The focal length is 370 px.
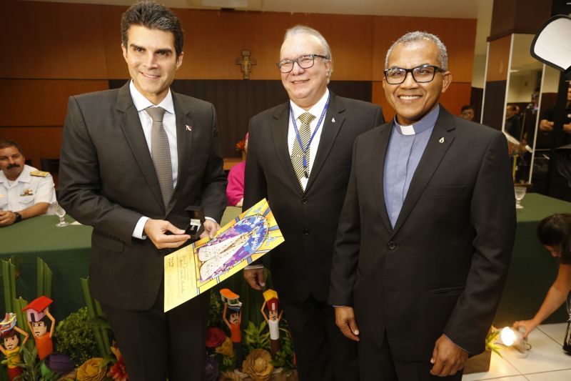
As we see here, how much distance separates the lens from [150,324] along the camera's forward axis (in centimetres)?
146

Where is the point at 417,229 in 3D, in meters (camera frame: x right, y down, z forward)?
(0.43, 0.13, 1.20)

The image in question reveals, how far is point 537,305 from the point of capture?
2807mm

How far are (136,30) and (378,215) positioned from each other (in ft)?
3.54

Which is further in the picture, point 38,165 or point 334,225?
point 38,165

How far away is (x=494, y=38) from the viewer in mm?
4719

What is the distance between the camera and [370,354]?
1398 mm

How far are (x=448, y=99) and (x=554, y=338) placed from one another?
6049 mm

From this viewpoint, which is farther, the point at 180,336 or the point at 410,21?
the point at 410,21

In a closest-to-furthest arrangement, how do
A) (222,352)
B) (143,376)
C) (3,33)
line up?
(143,376), (222,352), (3,33)

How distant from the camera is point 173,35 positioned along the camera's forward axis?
1362 mm

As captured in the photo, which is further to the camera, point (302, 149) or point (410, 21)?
point (410, 21)

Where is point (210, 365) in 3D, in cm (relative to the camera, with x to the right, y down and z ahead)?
(-43, 100, 211)

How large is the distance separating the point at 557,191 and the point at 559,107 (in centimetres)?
106

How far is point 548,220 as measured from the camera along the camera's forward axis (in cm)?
240

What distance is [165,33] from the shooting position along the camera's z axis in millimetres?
1332

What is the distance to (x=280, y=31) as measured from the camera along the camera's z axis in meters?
6.82

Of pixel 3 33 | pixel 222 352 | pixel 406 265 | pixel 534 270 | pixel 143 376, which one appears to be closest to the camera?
pixel 406 265

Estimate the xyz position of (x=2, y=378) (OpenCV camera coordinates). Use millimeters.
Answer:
(-1593, 1057, 2070)

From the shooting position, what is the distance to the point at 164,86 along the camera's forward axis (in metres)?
1.38

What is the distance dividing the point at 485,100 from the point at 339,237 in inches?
178

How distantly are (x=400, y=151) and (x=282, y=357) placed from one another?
1.57m

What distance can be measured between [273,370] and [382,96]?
6260 mm
